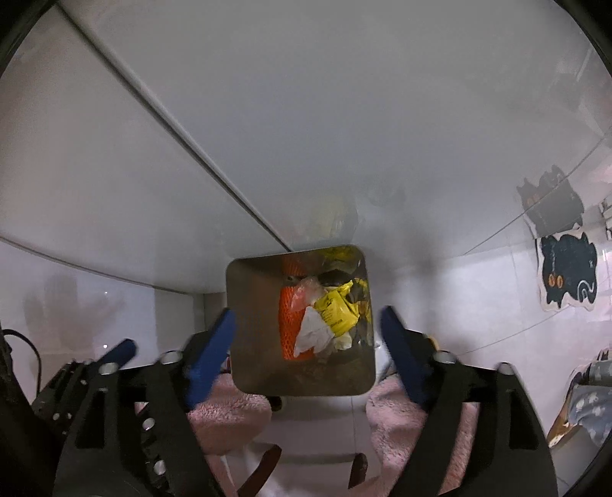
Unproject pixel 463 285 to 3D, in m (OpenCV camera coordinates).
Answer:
(0.430, 0.092, 0.531)

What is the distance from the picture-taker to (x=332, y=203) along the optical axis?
0.647 ft

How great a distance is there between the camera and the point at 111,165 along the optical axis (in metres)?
0.10

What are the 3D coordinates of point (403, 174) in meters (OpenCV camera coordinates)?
(0.073, -0.056, 0.156)

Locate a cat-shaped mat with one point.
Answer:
(565, 273)

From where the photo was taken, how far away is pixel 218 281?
1.611 ft

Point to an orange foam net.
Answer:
(289,325)

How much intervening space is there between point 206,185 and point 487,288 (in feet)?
2.30

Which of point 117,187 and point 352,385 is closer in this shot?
point 117,187

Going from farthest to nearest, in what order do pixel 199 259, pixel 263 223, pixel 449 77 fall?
pixel 199 259 → pixel 263 223 → pixel 449 77

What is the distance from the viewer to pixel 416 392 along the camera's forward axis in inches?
2.61

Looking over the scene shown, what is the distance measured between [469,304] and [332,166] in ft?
1.97

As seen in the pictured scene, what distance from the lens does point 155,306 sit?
1.535 feet

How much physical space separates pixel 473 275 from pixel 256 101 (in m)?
0.67

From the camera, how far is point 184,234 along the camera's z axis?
0.23 metres

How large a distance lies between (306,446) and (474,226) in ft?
2.38

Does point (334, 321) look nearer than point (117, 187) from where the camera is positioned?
No

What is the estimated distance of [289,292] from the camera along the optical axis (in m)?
0.43

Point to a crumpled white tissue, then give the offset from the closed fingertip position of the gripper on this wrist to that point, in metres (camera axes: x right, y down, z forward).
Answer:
(314,332), offset (0.015, 0.107, 0.268)

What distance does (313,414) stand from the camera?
56.1 centimetres

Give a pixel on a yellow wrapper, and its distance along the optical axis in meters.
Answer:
(337,310), 0.378 meters
